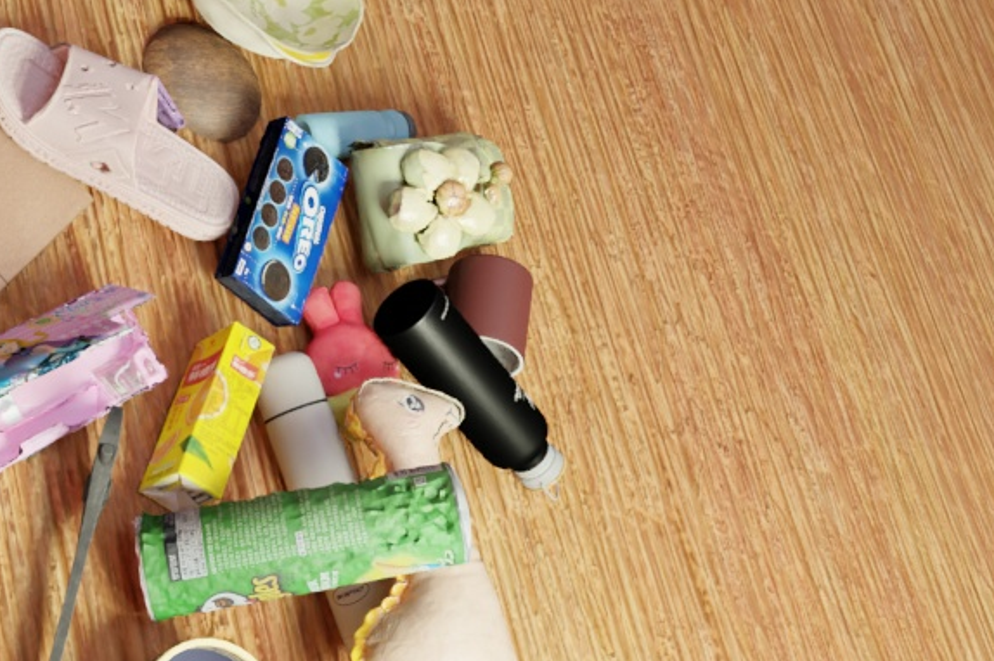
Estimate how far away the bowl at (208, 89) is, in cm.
131.2
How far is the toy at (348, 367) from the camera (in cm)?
125.9
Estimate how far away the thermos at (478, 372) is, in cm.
128.9
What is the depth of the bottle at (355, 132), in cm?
137.0
